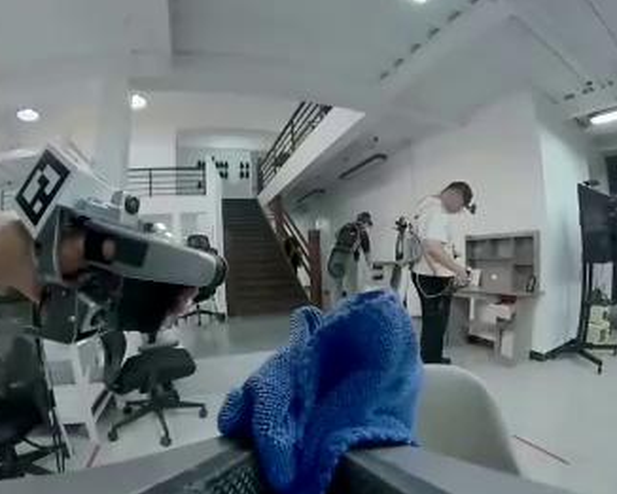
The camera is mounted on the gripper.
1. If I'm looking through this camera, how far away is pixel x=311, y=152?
About 459.6 centimeters
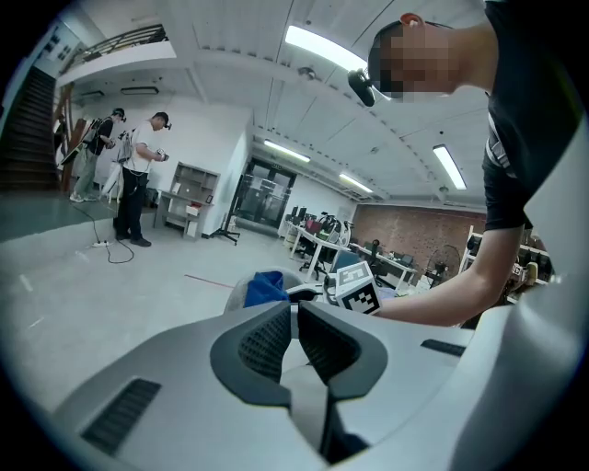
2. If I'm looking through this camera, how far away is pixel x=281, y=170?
About 474.6 centimeters
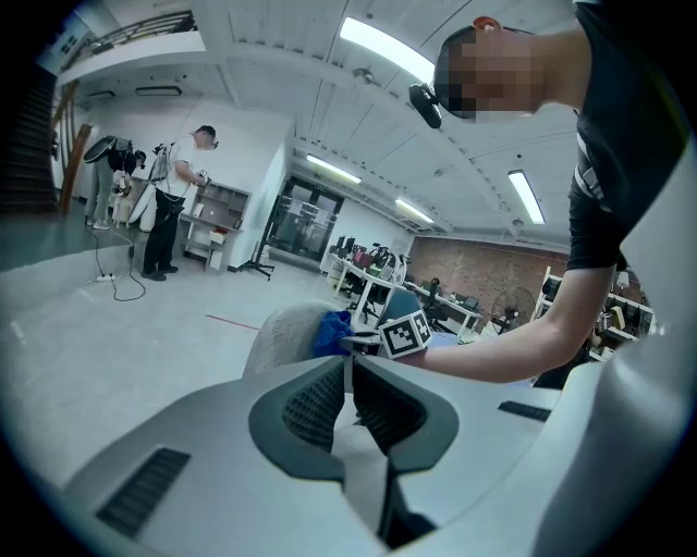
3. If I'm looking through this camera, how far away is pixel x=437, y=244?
About 495.9 centimeters
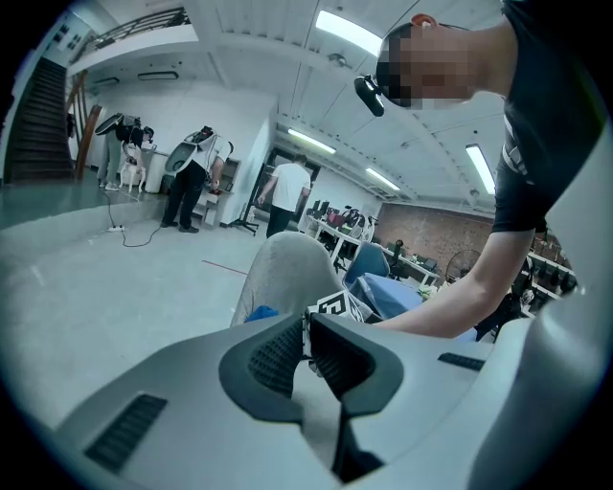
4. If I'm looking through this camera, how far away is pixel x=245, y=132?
About 227.8 centimeters
